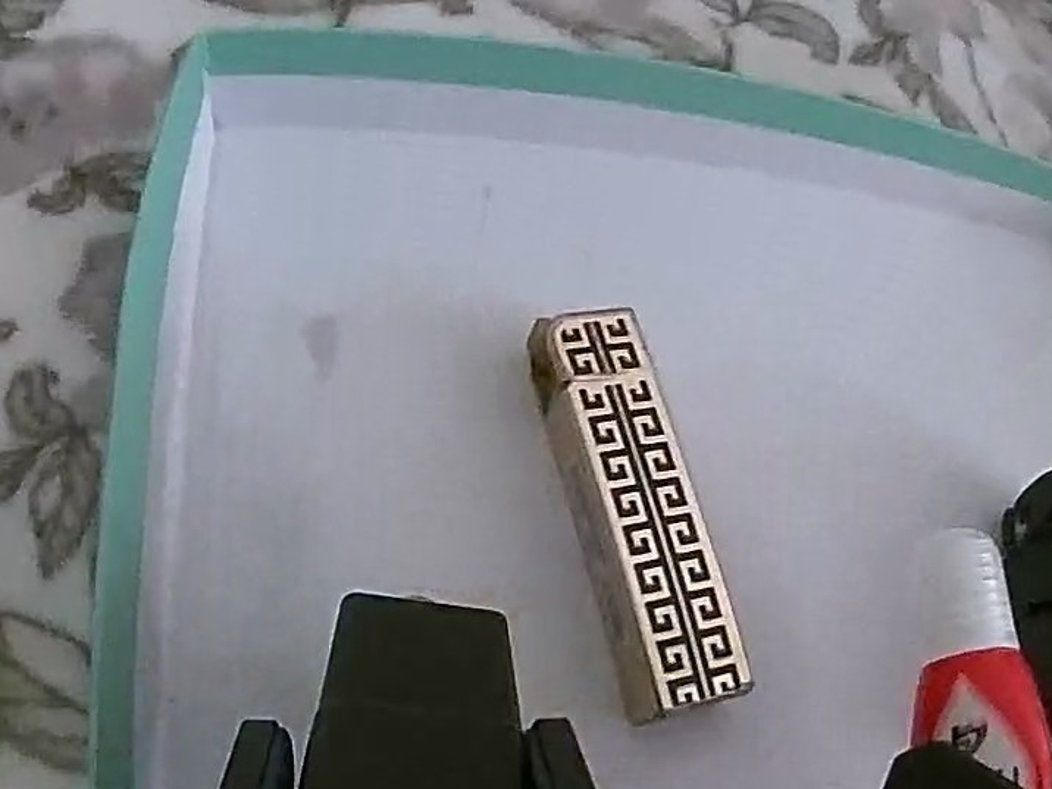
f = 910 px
Does the gold patterned lighter measure more than 1 cm in width?
A: Yes B: No

A

To bring the gold patterned lighter to the teal-rimmed tray at (115,537), is the motion to the right or to the left in the image?
A: right B: left

B

In terms of the image's left and right, which way does the gold patterned lighter go to reach the red bottle?
A: right B: left

A

To get the gold patterned lighter to the red bottle, which way does it have to go in the frame: down or up?
A: down B: up

A

With the red bottle as the fixed target, is the teal-rimmed tray at (115,537) moved down or up in the image?
A: up B: down

B

